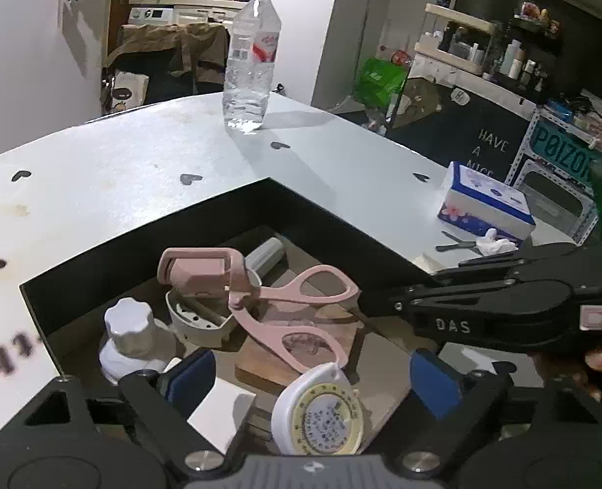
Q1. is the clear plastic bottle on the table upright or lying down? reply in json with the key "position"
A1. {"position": "upright"}

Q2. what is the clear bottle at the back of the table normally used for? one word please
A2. drinking

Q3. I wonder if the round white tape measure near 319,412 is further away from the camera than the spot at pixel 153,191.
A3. No.

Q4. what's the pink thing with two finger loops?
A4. an eyelash curler

